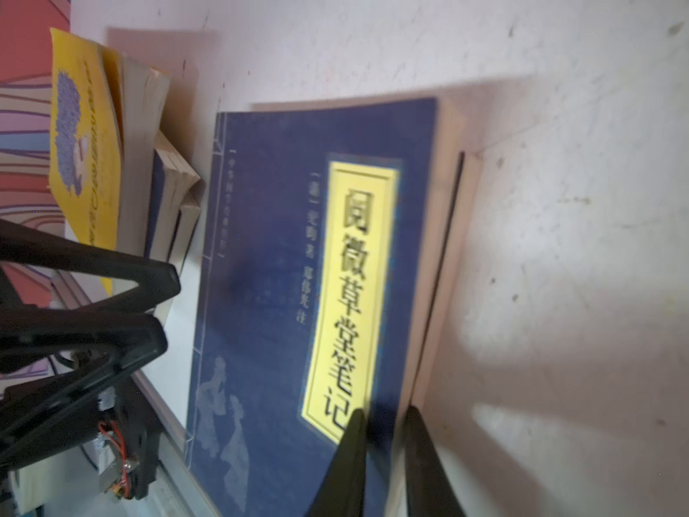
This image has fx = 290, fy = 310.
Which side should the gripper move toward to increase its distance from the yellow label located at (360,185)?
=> Right.
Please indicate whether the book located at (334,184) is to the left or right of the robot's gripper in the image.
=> Left.
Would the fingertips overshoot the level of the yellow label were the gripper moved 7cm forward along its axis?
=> Yes.
